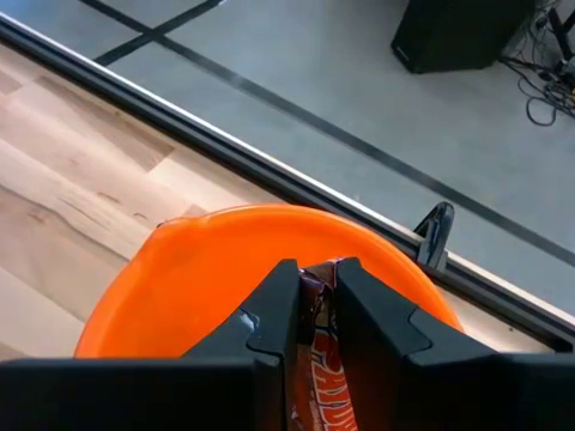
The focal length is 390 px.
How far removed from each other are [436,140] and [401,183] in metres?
0.384

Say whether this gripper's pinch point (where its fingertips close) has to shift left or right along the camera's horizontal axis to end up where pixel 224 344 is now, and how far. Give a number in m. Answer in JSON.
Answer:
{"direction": "left", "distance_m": 0.020}

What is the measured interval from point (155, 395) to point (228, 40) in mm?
2182

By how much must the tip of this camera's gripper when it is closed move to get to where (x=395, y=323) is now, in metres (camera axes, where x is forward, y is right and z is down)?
(-0.040, 0.009, 0.001)

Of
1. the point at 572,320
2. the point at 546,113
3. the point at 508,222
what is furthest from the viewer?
the point at 546,113

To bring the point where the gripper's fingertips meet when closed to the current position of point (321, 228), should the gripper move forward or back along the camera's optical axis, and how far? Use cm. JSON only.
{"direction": "forward", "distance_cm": 9.6}

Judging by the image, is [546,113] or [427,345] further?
[546,113]

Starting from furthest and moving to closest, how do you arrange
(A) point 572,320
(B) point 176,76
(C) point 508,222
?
(B) point 176,76, (C) point 508,222, (A) point 572,320

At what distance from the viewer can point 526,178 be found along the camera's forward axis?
181.2cm

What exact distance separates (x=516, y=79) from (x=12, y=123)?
2648mm

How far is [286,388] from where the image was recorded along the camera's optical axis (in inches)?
2.75

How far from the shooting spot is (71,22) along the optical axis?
1.847 metres

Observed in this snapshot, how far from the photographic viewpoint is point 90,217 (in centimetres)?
32.6

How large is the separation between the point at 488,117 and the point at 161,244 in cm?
222.7

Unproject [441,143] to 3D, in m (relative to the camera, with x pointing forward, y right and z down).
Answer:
(1.843, 0.727, -0.342)

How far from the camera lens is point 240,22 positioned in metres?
2.113

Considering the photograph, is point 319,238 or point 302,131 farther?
point 302,131

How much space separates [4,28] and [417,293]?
0.508m

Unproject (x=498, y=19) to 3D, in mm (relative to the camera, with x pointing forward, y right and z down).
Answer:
(2009, 1098, -1017)

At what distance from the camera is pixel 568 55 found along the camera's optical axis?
7.884 feet

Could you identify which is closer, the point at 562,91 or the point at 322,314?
the point at 322,314

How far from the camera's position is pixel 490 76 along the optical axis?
90.04 inches

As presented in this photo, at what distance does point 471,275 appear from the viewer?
349 millimetres

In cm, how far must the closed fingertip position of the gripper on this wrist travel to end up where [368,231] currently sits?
10.3

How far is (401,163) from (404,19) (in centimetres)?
89.5

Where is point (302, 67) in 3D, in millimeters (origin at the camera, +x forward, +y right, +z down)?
(1974, 75, -749)

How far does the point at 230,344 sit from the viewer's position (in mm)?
61
